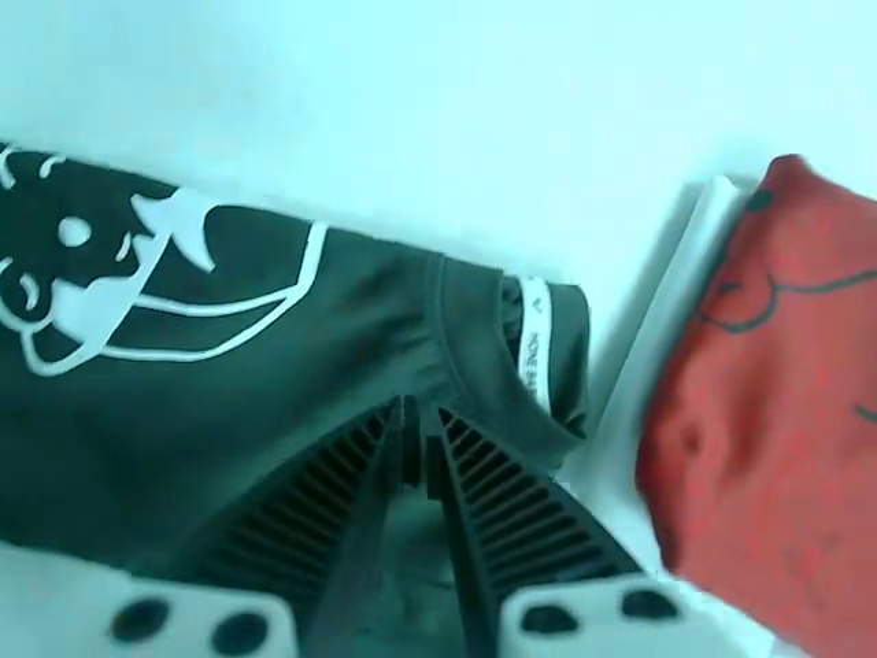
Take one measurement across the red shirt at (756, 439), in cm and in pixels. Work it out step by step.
Real size ≈ 14.4 cm
Endpoints: (756, 192), (756, 618)
Size in the image = 618 − 192 = 426 px
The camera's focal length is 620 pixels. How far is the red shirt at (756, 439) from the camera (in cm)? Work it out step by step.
Depth = focal length × real size ÷ size in the image = 620 × 14.4 ÷ 426 = 21.0 cm
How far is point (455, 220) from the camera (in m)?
0.228
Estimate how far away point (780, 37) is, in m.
0.227
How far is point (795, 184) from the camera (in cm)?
20.6
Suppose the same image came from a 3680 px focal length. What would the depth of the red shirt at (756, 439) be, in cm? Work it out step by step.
Depth = focal length × real size ÷ size in the image = 3680 × 14.4 ÷ 426 = 124.4 cm
